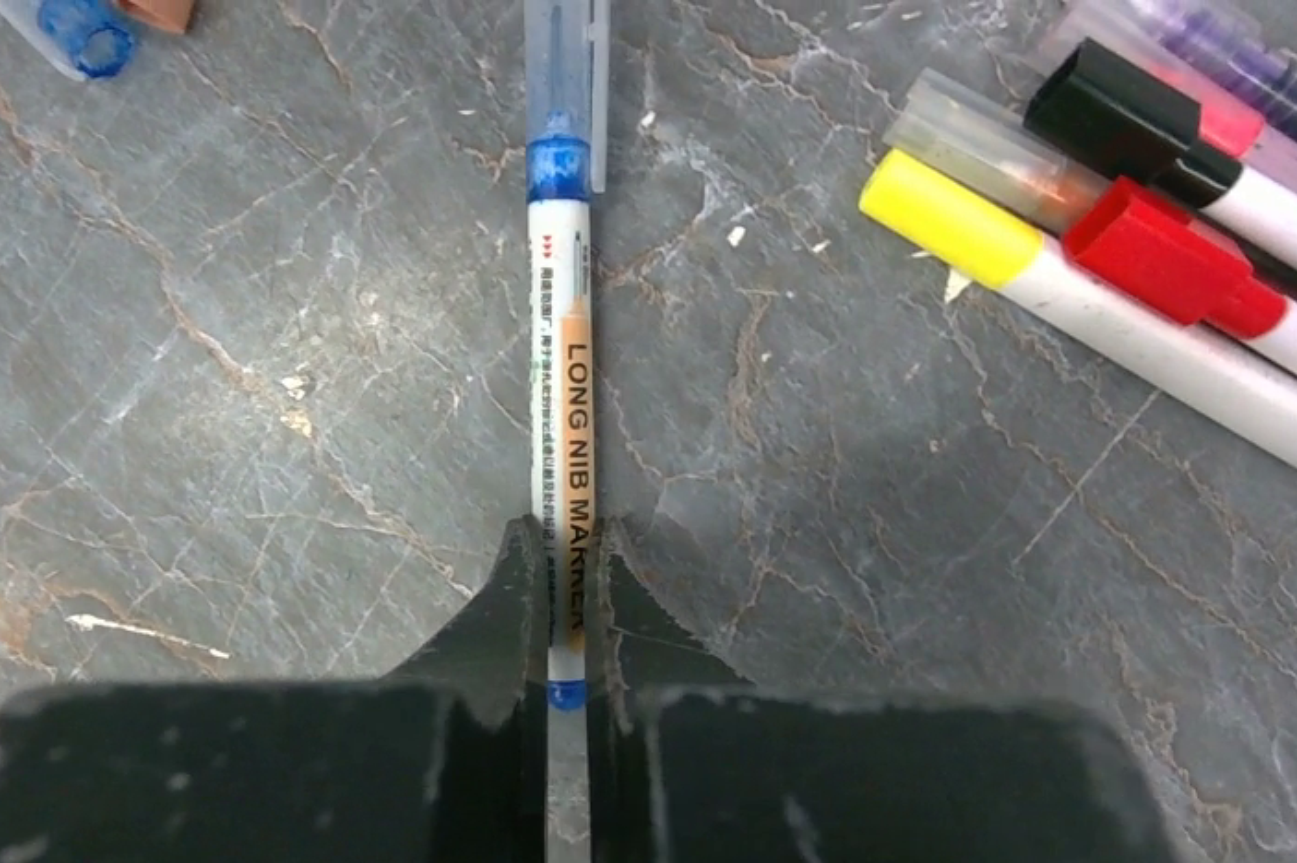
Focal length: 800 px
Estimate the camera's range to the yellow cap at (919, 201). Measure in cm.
14cm.

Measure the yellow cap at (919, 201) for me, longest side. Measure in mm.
31mm.

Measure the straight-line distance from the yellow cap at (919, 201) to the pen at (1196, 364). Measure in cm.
Just about 5cm.

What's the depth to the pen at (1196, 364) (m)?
The camera is 0.14m from the pen at (1196, 364).

